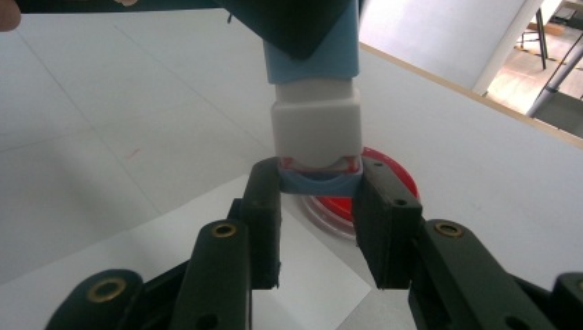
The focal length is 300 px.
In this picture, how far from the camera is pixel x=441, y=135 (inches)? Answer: approximately 11.6 in
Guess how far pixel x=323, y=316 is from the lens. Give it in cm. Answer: approximately 13.9 cm
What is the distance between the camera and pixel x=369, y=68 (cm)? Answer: approximately 40.1 cm
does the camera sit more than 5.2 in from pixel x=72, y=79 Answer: yes
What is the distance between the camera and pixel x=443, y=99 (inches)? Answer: approximately 14.4 in
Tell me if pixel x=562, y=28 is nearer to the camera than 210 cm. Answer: no
